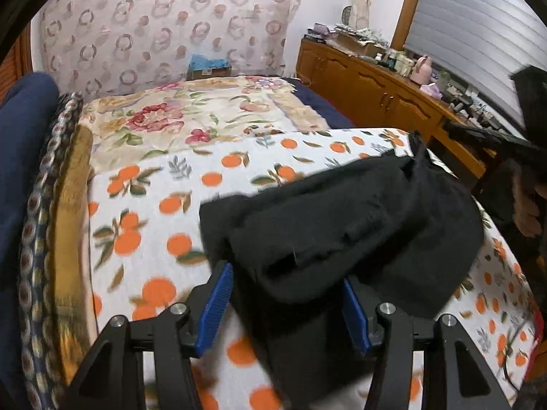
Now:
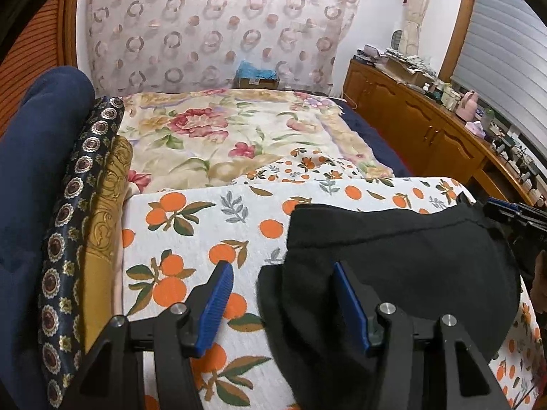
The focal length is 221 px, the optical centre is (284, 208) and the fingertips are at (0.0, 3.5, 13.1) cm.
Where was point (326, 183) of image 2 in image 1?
[262, 139]
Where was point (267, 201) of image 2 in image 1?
[207, 159]
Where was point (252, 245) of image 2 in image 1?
[195, 193]
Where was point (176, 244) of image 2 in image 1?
[132, 204]
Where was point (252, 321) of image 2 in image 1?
[197, 254]
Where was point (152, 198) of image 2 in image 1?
[112, 173]
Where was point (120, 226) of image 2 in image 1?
[86, 198]
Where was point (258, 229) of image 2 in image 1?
[200, 181]
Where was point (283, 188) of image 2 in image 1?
[222, 147]
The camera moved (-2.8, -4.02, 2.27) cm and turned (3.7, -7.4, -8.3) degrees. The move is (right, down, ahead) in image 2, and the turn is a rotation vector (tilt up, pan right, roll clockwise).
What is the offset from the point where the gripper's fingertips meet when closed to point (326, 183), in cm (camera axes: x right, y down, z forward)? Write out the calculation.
In image 1: (262, 139)
Lens distortion: too large to triangulate
Depth ≈ 24.2 cm
Right of the camera = (x − centre x) × depth ÷ focal length = (326 − 284) × 24.2 ÷ 221 = 4.6 cm
Down from the camera = (y − centre y) × depth ÷ focal length = (183 − 208) × 24.2 ÷ 221 = -2.7 cm
From the fingertips = (right, down, depth) − fingertips = (4.6, -2.7, 24.2) − (0.0, 3.5, 13.1) = (4.6, -6.2, 11.1) cm
Is that point where the fingertips would close? no
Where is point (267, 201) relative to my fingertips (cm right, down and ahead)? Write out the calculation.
In image 1: (207, 159)
Lens distortion: too large to triangulate
Depth ≈ 20.9 cm
Right of the camera = (x − centre x) × depth ÷ focal length = (267 − 284) × 20.9 ÷ 221 = -1.6 cm
Down from the camera = (y − centre y) × depth ÷ focal length = (201 − 208) × 20.9 ÷ 221 = -0.7 cm
From the fingertips = (right, down, depth) − fingertips = (-1.6, -0.7, 20.9) − (0.0, 3.5, 13.1) = (-1.6, -4.2, 7.8) cm
Is that point where the fingertips would close? no
